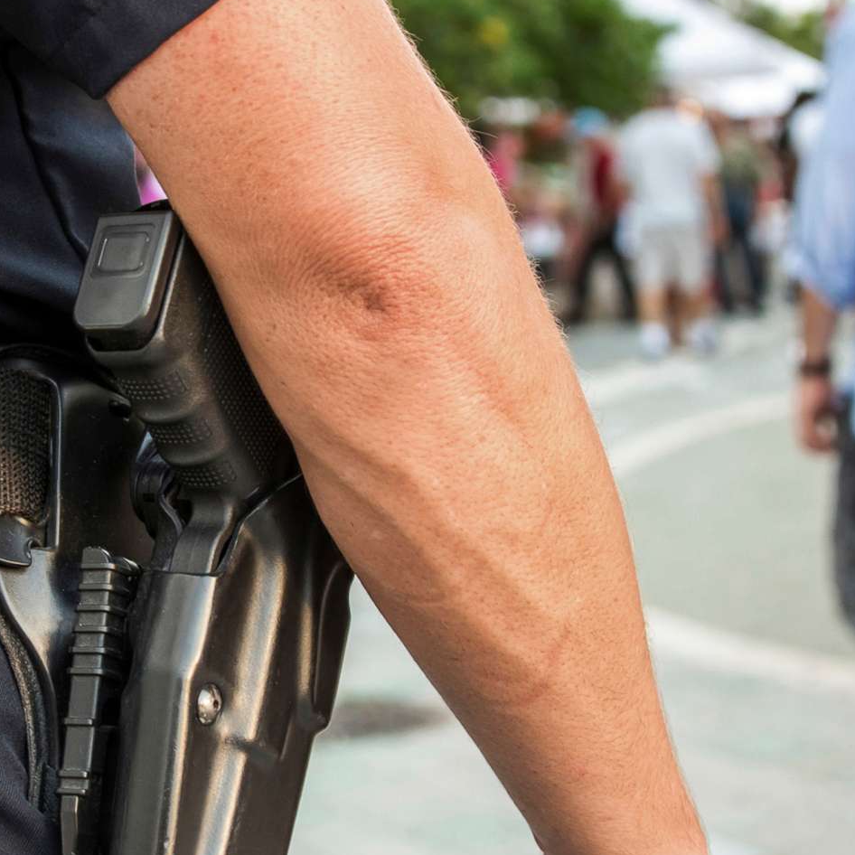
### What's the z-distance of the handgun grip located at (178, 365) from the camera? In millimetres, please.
The handgun grip located at (178, 365) sits 1089 millimetres from the camera.

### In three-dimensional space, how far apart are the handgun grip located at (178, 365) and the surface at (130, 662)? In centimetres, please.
The distance separating the handgun grip located at (178, 365) and the surface at (130, 662) is roughly 11 centimetres.

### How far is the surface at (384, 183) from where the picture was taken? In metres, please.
From the viewpoint of this photo, the surface at (384, 183) is 1.03 metres away.

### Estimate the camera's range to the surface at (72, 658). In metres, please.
The z-distance from the camera to the surface at (72, 658) is 1.12 metres.

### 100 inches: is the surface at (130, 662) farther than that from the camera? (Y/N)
N

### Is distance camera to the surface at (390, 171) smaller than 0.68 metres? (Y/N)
N

